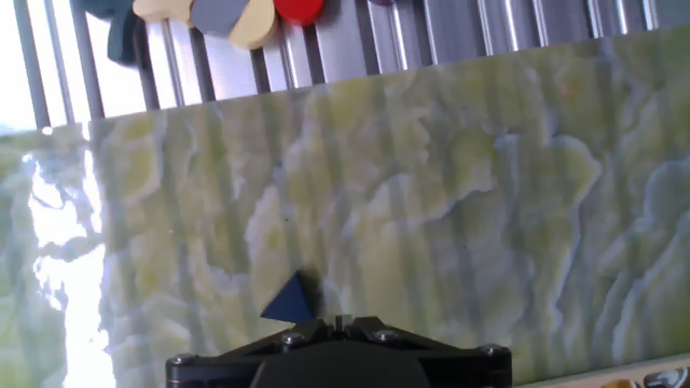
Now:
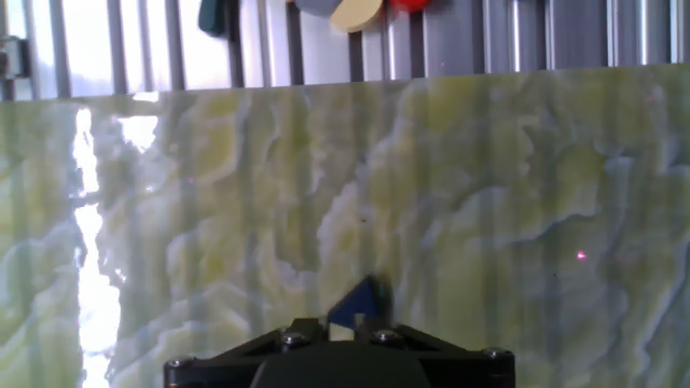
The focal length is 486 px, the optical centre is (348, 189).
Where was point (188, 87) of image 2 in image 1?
[106, 115]
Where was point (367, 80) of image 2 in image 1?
[273, 91]
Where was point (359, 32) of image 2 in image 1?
[260, 49]
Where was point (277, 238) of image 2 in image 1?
[206, 246]
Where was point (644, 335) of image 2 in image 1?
[552, 293]
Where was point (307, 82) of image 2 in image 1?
[218, 98]
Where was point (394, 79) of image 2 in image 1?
[297, 87]
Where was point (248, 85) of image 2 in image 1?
[163, 107]
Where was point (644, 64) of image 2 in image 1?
[516, 50]
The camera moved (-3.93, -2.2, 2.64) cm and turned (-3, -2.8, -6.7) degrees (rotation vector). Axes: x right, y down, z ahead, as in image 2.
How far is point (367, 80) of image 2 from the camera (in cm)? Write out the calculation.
Same point in image 1: (273, 91)
Lens distortion: small
Corrected for the turn = (273, 91) rotated by (3, 2.8, 6.7) degrees = (310, 58)
Disparity in x = 310 - 367 = -57 px
Pixels from centre = 310 - 348 = -38 px
Depth = (focal length × move right - pixels from centre × move ahead) / disparity = (486 × (-3.93) - (-38) × 2.64) / (-57) = (-1909.98 - (-100.32)) / (-57) = -1809.66 / (-57) = 31.7 cm
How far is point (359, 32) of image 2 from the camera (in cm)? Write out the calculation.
Same point in image 1: (260, 49)
Lens distortion: small
Corrected for the turn = (260, 49) rotated by (3, 2.8, 6.7) degrees = (302, 14)
Disparity in x = 302 - 359 = -57 px
Pixels from centre = 302 - 348 = -46 px
Depth = (focal length × move right - pixels from centre × move ahead) / disparity = (486 × (-3.93) - (-46) × 2.64) / (-57) = (-1909.98 - (-121.44)) / (-57) = -1788.54 / (-57) = 31.4 cm
